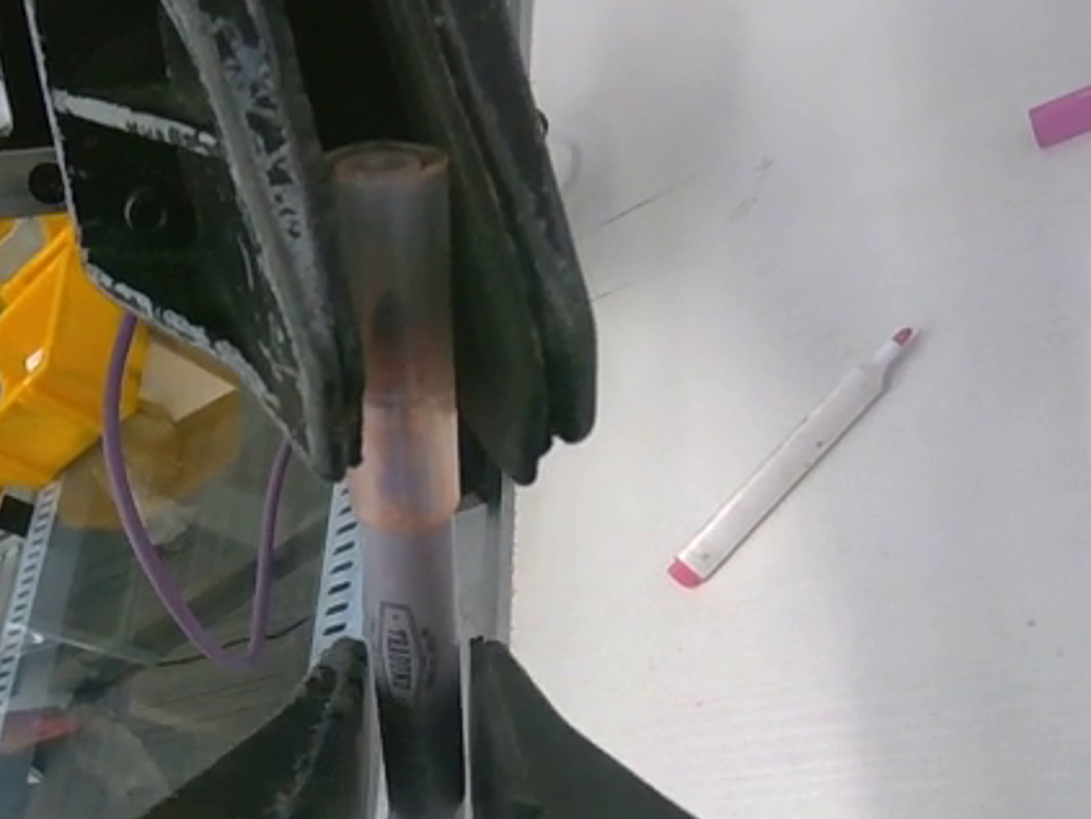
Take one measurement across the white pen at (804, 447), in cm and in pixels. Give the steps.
Actual size ≈ 11.1 cm
Opposite edges: (678, 582), (913, 331)
Apparent size = √((913 − 678)² + (582 − 331)²) = 344 px
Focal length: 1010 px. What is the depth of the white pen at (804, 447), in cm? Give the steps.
Depth = focal length × actual size / apparent size = 1010 × 11.1 / 344 = 32.6 cm
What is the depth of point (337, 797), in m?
0.092
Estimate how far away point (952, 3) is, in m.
0.367
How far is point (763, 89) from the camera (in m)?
0.418
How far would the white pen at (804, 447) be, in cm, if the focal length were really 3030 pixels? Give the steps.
Depth = focal length × actual size / apparent size = 3030 × 11.1 / 344 = 97.8 cm
